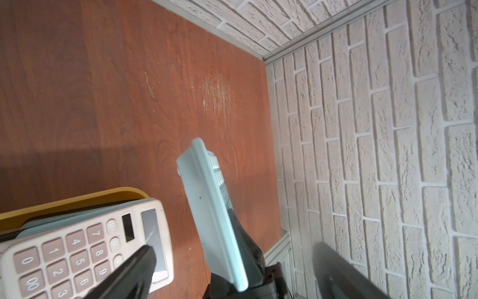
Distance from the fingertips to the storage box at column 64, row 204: 0.242 m.
